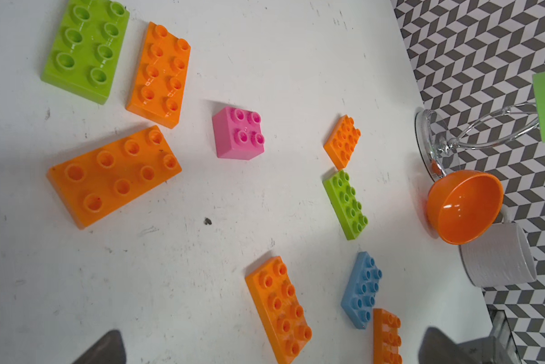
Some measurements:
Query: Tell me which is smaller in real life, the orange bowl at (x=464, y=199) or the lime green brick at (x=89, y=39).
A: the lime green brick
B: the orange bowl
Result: A
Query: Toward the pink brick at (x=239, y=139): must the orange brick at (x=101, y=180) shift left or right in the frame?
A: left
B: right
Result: B
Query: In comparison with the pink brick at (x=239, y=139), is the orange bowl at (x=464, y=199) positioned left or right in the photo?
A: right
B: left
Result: A
